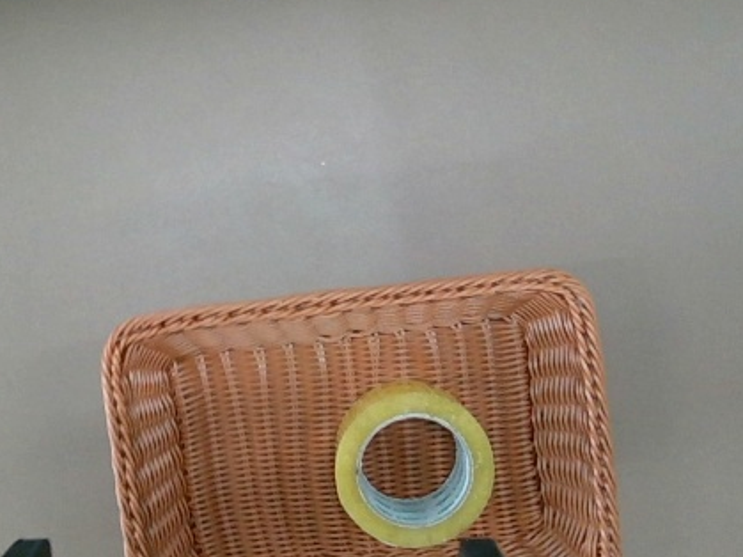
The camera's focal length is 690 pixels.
Any idea how wide the tape is? -> Width-wise, the tape comes in at 0.109 meters.
Please estimate how far the brown basket at (231, 396) lies from the tape at (428, 520). -> From the brown basket at (231, 396) to the tape at (428, 520) it is 0.171 meters.
How far off is the brown basket from whoever took this picture? -> The depth of the brown basket is 0.531 meters.
